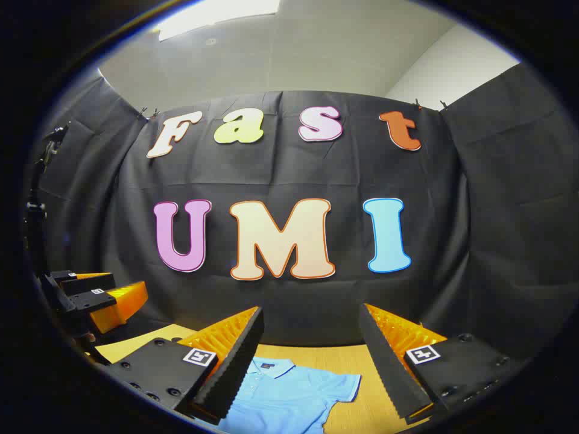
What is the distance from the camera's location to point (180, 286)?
59.6 centimetres

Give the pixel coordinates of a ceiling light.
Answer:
(216, 13)

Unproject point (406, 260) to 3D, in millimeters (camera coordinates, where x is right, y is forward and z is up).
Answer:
(416, 584, -178)

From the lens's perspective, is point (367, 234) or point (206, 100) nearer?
point (367, 234)

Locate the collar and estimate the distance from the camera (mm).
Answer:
(269, 365), 424 mm

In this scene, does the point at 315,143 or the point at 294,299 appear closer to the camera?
the point at 294,299

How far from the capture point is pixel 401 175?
67.6 cm

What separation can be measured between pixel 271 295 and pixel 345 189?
49.3 centimetres

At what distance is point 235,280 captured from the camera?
0.61 m

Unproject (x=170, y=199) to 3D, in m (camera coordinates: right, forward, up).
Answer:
(-0.464, 0.645, 0.077)

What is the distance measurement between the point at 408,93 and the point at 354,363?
1.93 metres

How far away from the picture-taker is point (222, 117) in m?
0.75

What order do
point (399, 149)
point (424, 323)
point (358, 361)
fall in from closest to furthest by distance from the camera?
point (358, 361), point (424, 323), point (399, 149)

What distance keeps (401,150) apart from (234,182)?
2.385 feet

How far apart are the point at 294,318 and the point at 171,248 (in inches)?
20.56

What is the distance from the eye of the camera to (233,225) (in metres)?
0.65

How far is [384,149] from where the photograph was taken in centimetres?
71.2

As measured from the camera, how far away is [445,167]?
2.187ft

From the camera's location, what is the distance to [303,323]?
575 millimetres
